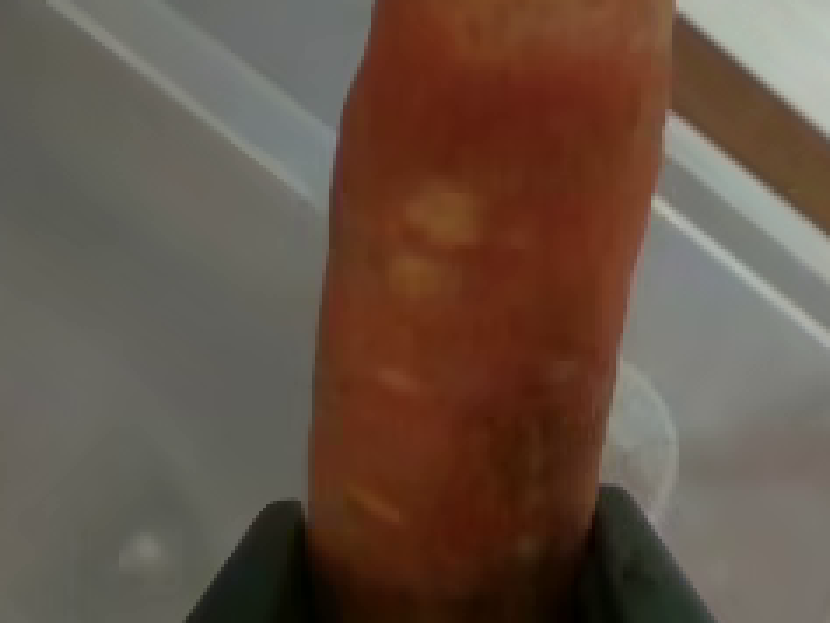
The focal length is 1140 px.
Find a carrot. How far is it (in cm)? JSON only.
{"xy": [506, 99], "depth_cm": 7.4}
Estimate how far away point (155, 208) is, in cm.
25.9
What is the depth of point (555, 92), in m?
0.074
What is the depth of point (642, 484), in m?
0.268
